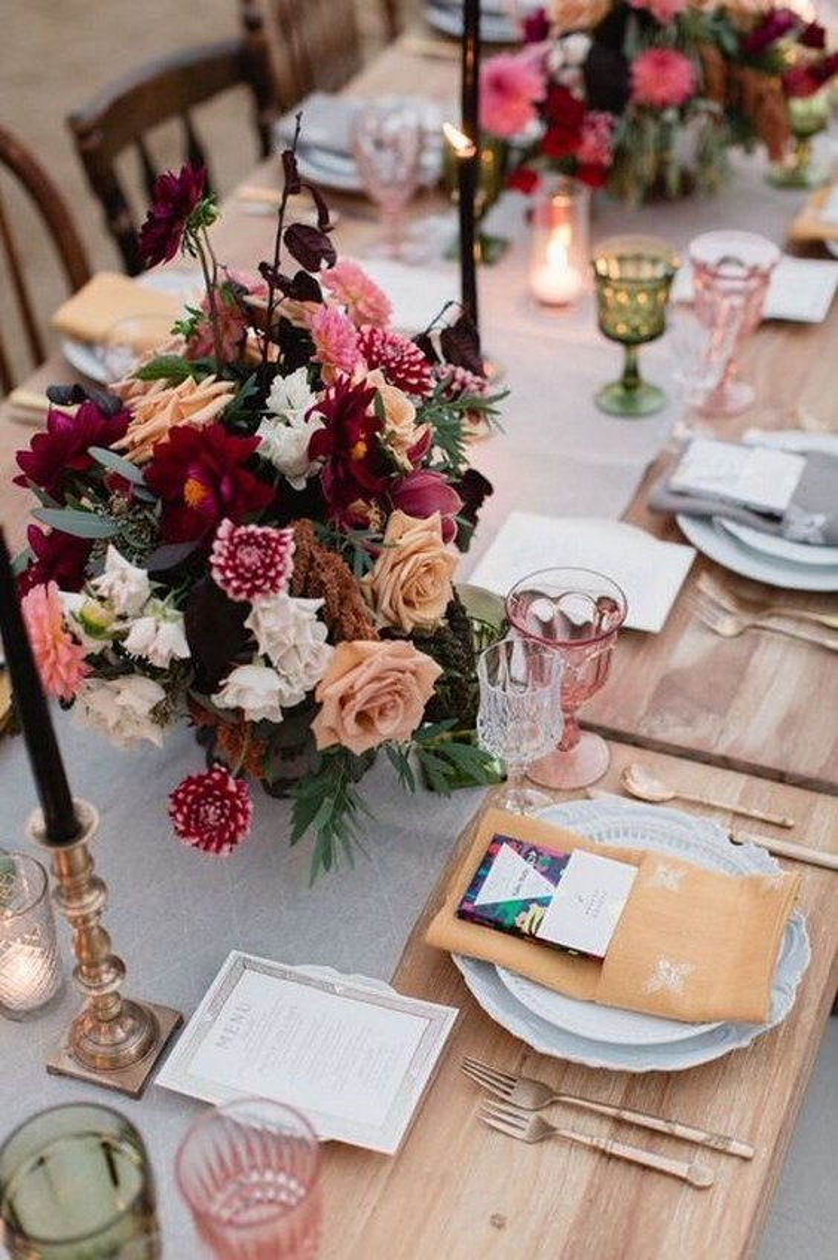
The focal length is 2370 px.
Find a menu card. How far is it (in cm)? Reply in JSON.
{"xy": [311, 1048], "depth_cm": 164.6}
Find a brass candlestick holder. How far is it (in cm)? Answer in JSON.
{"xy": [98, 976], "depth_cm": 160.6}
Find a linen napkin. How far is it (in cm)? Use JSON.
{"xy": [651, 938], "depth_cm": 168.0}
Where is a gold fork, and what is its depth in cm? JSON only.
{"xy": [547, 1095], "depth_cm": 162.1}
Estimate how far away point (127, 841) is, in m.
1.84
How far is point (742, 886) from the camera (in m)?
1.72
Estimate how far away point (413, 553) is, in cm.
168.1
